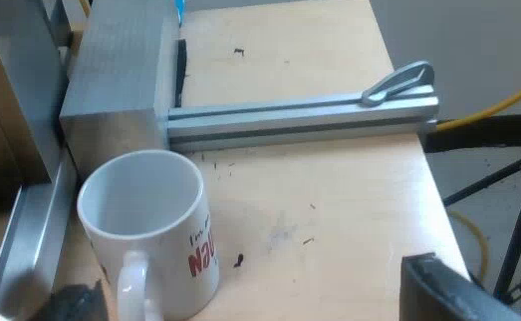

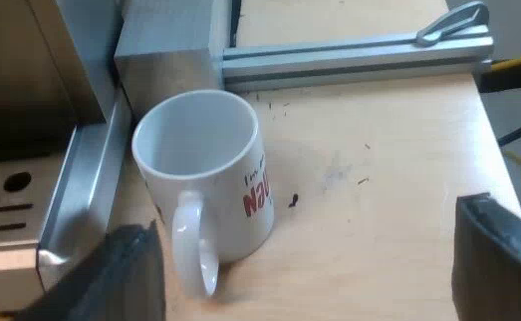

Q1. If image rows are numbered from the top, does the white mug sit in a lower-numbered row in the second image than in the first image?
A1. yes

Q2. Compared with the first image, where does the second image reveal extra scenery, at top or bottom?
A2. bottom

